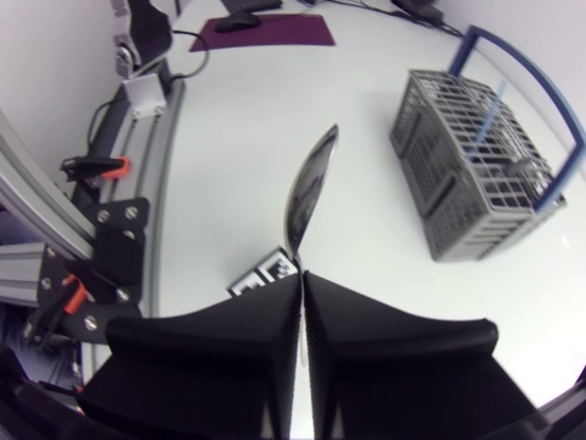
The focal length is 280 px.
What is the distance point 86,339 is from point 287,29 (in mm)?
749

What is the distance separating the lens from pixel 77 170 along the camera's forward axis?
27.4 centimetres

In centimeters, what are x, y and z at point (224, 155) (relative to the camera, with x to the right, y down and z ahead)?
(-9.5, -8.7, 36.7)

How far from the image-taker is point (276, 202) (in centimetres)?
33.1

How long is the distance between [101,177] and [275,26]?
596mm

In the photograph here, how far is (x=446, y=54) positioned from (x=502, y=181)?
2.074ft

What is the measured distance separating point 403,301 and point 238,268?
0.179m

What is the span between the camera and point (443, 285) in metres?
0.280

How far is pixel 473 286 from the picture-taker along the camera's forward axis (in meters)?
0.277

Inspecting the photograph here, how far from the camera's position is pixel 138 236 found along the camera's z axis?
0.253m

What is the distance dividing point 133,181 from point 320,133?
0.872ft

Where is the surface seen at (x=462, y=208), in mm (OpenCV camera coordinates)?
(162, -10, 232)

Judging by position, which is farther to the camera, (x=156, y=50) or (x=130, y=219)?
(x=156, y=50)

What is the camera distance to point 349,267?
0.959 feet

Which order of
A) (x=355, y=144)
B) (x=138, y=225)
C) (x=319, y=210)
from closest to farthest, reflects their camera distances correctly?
(x=138, y=225) < (x=319, y=210) < (x=355, y=144)

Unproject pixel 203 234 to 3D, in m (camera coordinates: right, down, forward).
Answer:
(-0.103, 0.017, 0.307)

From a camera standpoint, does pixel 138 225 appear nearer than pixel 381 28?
Yes

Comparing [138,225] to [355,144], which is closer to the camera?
[138,225]

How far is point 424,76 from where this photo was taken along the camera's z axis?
0.293 metres

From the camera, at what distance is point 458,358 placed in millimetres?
36

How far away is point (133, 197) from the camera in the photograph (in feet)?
0.923

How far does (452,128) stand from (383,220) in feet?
0.444

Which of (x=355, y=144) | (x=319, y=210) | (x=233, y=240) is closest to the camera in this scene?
(x=233, y=240)
